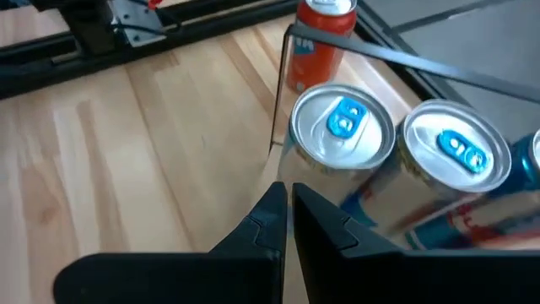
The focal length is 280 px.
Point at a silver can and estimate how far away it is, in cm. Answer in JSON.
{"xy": [340, 138], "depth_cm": 13.3}
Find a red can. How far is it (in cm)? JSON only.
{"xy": [326, 15], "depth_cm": 27.4}
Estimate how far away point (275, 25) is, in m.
0.444
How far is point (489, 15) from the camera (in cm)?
185.7
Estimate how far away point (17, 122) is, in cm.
33.2
